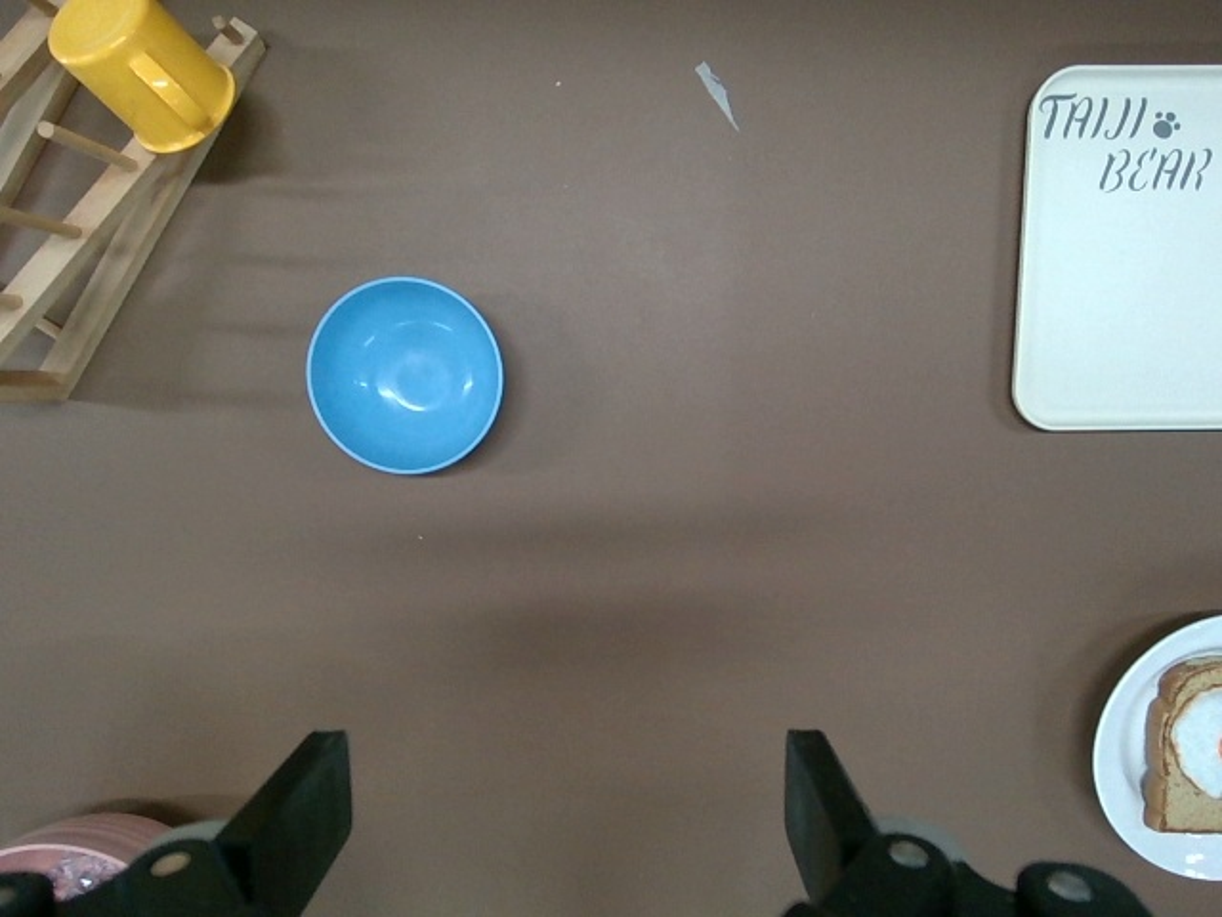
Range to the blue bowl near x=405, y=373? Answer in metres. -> 0.550 metres.
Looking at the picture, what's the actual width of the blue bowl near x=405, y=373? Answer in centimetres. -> That'd be about 13.4 centimetres.
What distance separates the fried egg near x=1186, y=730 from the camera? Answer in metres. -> 0.578 metres or so.
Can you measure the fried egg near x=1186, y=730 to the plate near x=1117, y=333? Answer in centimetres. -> It's about 31.7 centimetres.
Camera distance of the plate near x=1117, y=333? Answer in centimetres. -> I'd say 56.7 centimetres.
